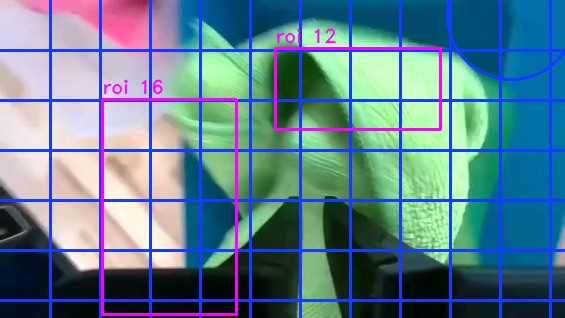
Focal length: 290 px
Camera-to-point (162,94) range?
I'd estimate 24.5 centimetres.
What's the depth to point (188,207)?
That's 18.8 centimetres.
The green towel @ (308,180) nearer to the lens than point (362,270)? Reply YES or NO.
NO
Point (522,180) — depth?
It's roughly 17.0 centimetres from the lens.
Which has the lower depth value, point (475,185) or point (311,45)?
The closer one is point (311,45).
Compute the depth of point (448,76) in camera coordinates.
The camera is 10.2 centimetres from point (448,76).
